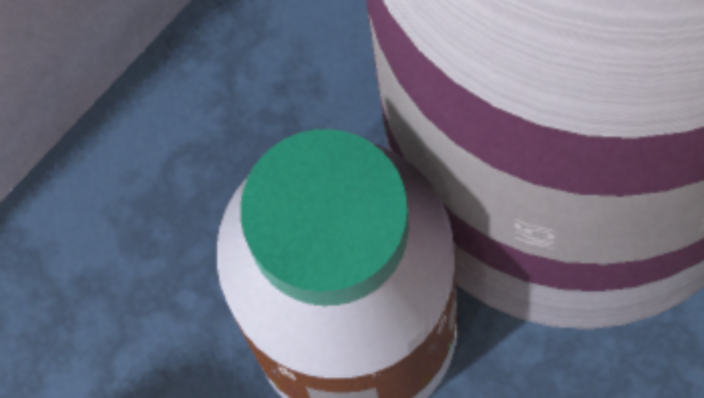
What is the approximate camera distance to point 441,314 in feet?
1.426

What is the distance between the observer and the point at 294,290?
39.7cm

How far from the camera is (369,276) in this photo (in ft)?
1.288

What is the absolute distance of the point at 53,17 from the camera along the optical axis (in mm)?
462

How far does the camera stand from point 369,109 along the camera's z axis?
51.4cm

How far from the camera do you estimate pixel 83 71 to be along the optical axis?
498mm

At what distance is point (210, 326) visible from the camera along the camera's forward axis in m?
0.503

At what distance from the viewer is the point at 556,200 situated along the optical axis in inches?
15.39
